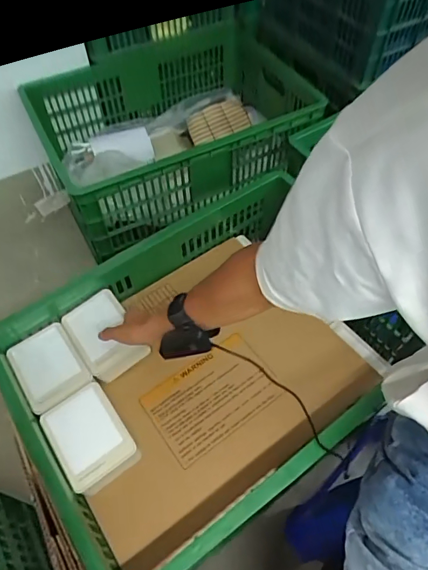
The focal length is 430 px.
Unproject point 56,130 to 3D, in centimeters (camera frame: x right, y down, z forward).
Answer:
(-42.6, -41.9, 116.4)

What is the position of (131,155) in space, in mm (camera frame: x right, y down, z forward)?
(-262, -410, 1358)

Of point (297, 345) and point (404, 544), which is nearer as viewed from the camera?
point (404, 544)

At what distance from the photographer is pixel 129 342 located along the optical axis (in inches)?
25.87

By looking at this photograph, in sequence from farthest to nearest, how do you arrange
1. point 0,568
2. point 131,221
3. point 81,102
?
point 81,102 > point 131,221 > point 0,568

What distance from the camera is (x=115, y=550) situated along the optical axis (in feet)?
1.944

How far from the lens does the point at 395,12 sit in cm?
94.4

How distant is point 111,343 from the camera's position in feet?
2.309

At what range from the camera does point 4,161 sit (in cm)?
127.7

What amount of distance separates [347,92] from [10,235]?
1048 millimetres

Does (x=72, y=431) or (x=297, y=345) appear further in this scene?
(x=297, y=345)

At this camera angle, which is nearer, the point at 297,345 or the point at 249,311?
the point at 249,311

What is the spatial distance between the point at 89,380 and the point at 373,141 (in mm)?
591

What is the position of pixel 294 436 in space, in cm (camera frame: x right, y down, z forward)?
(12.7, 23.9, 67.9)

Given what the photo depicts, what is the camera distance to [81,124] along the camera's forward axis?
121.1 centimetres

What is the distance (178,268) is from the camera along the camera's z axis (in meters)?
0.862

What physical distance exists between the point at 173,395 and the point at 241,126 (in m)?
1.107

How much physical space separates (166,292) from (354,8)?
74.5 cm

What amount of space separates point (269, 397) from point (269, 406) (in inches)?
0.60

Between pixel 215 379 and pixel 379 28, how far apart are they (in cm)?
84.0

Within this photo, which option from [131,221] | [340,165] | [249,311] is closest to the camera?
[340,165]

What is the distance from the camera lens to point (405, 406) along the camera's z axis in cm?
41.7

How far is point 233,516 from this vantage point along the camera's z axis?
1.776 ft
